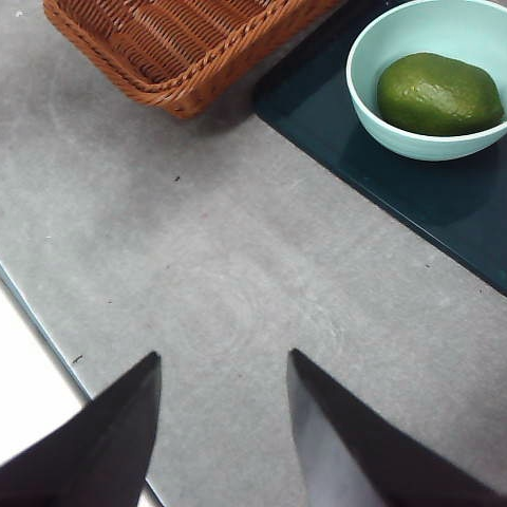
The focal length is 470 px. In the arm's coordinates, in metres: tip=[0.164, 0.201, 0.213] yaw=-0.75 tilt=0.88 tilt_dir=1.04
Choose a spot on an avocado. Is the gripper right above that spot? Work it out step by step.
Avocado: at (437, 94)
Going straight down, the gripper lands at: (300, 445)
Error right in the picture ≈ 0.105 m
Error up in the picture ≈ 0.199 m
Picture right, in the arm's axes = (cos(yaw), sin(yaw)) = (cos(-0.75), sin(-0.75)) = (0.732, -0.682)
Picture up, in the arm's axes = (-sin(yaw), cos(yaw)) = (0.682, 0.732)
Move = error right · picture right + error up · picture up = 0.105 · (0.732, -0.682) + 0.199 · (0.682, 0.732) = (0.213, 0.074) m
New position = tip + move = (0.164, 0.201) + (0.213, 0.074) = (0.377, 0.275) m
Distance to move = √(0.213² + 0.074²) = 0.225 m
Lined up (within 0.02 m)? 0.225 ≥ 0.02, so no
